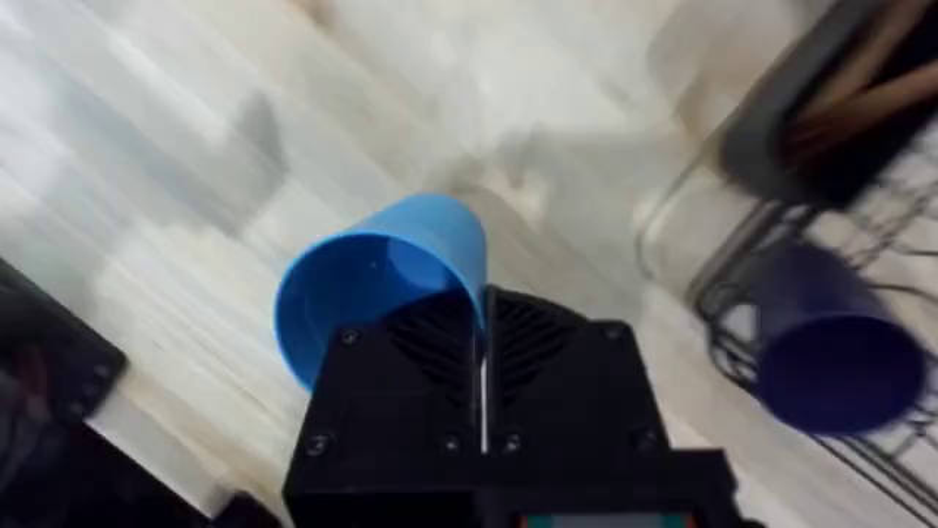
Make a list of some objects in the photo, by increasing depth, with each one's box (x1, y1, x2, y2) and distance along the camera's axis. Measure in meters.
wooden utensil: [799, 0, 931, 119], 0.229 m
black utensil holder: [721, 0, 938, 210], 0.259 m
wooden utensil: [786, 60, 938, 164], 0.267 m
dark blue cup: [750, 243, 926, 434], 0.310 m
black wire dish rack: [689, 128, 938, 527], 0.358 m

